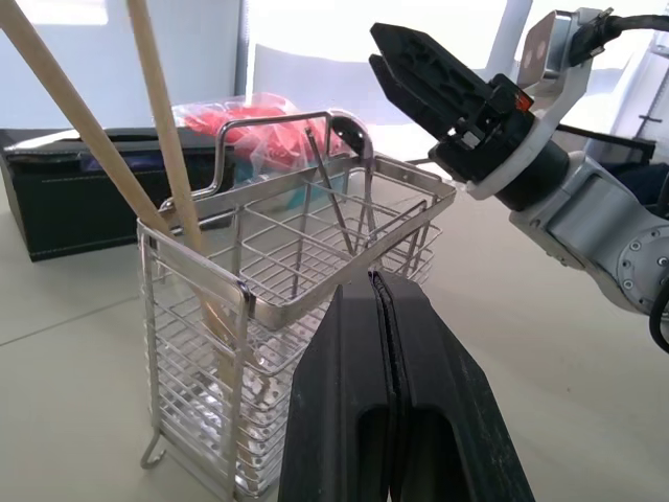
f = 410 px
distance from the metal spoon at pixel (353,137) to the spot at (574,66) is roughly 134 millimetres
The z-distance from the camera to the metal spoon at pixel (353,137) is 282 millimetres.
The z-distance from the camera to the spot at (465,108) is 218 millimetres.
The picture puts the spot at (434,187) at a depth of 273 millimetres.
In this image, the depth of the spot at (574,66) is roughly 216 millimetres.
The estimated depth of the spot at (215,428) from the camera is 215 millimetres.
The estimated depth of the spot at (383,83) from the camera is 242 millimetres.
